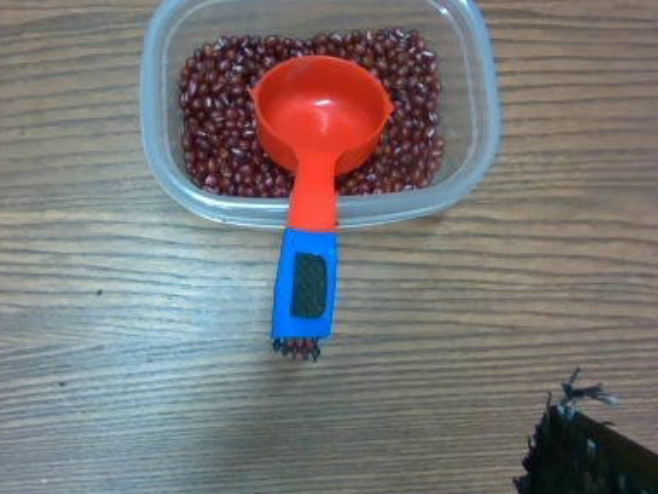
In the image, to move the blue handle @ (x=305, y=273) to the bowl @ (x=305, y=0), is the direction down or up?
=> Up.
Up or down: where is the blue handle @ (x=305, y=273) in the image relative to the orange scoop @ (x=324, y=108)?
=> Down.
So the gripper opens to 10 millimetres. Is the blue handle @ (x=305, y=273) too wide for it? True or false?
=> True.
